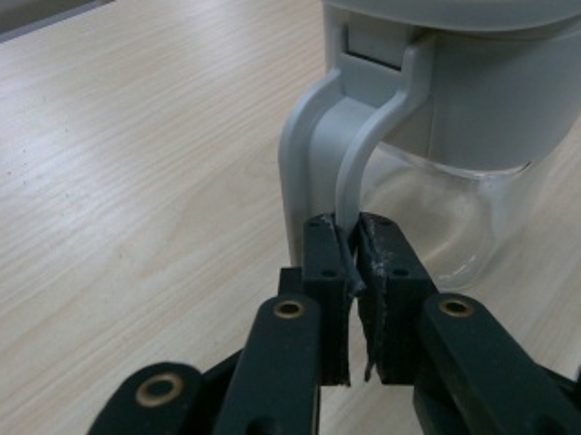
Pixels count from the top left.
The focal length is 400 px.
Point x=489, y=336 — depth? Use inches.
Seen from the camera, point x=489, y=336 lies at a depth of 2.4 in.
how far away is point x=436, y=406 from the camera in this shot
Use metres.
Point x=436, y=406 has a depth from the camera of 0.069 m.
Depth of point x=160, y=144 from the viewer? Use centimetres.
Point x=160, y=144 is at a depth of 25.1 cm.
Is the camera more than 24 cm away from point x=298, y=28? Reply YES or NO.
YES
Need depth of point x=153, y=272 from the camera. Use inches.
The estimated depth of point x=153, y=272 from the camera is 7.2 in.
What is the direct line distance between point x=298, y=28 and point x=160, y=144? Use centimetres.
As the crow flies, point x=298, y=28 to point x=160, y=144 is 16.8 cm.
